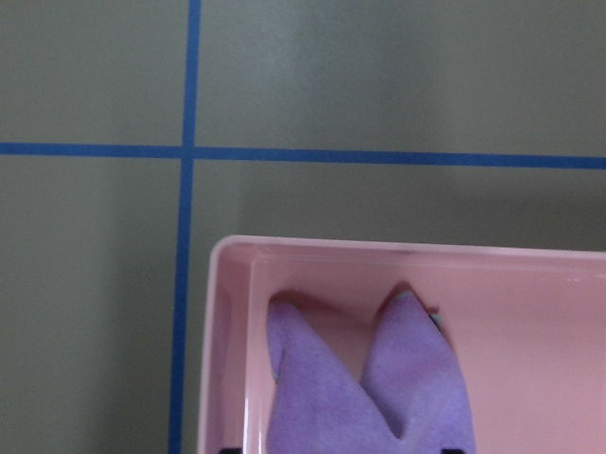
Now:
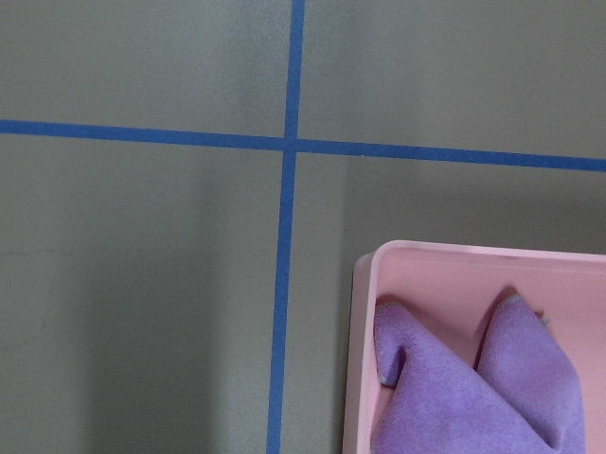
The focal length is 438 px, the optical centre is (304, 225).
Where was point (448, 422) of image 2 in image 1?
[315, 414]
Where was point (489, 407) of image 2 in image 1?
[347, 399]
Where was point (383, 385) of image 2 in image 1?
[275, 379]
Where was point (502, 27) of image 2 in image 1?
[393, 29]
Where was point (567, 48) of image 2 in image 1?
[460, 45]
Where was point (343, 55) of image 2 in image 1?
[237, 65]
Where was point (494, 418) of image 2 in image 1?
[351, 410]
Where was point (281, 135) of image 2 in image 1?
[180, 144]
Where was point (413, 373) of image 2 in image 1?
[287, 367]
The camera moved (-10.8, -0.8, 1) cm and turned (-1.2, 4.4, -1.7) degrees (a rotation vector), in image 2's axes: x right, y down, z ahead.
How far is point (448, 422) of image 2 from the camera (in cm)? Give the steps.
Same point in image 1: (315, 414)
Lens distortion: small
With the camera's turn undone = (315, 414) rotated by (1.2, -4.4, 1.7) degrees = (276, 403)
Disparity in x = 276 - 448 = -172 px
Pixels from centre = 276 - 304 = -28 px
Depth = (focal length × move right - pixels from centre × move ahead) / disparity = (438 × (-10.8) - (-28) × 1) / (-172) = (-4730.4 - (-28)) / (-172) = -4702.4 / (-172) = 27.3 cm
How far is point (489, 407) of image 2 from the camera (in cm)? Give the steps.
Same point in image 1: (347, 399)
Lens distortion: small
With the camera's turn undone = (347, 399) rotated by (1.2, -4.4, 1.7) degrees = (308, 388)
Disparity in x = 308 - 489 = -181 px
Pixels from centre = 308 - 304 = 4 px
Depth = (focal length × move right - pixels from centre × move ahead) / disparity = (438 × (-10.8) - 4 × 1) / (-181) = (-4730.4 - 4) / (-181) = -4734.4 / (-181) = 26.2 cm
